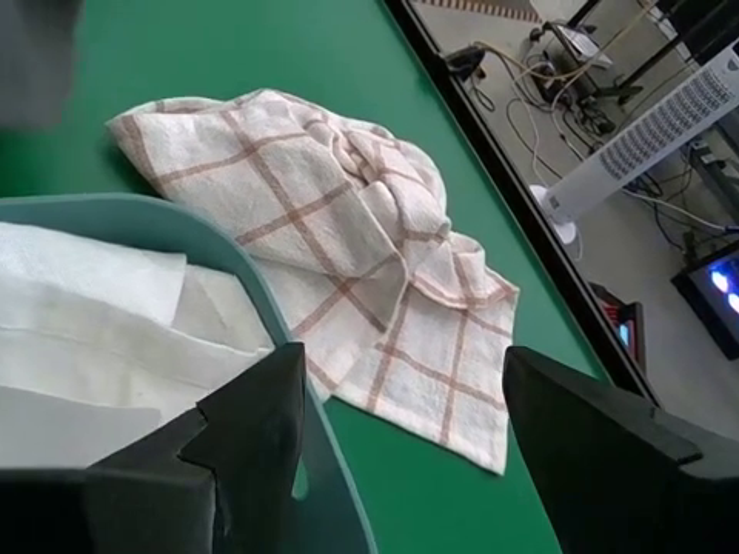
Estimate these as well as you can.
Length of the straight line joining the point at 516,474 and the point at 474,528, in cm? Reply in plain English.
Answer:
About 5.6 centimetres.
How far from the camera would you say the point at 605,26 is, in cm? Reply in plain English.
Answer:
It's about 322.7 centimetres away.
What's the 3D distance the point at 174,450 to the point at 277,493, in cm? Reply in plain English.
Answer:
Close to 2.9 centimetres.
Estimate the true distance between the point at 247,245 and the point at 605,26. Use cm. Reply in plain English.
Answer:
approx 370.1 centimetres
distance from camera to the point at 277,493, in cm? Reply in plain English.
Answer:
Close to 8.4 centimetres.
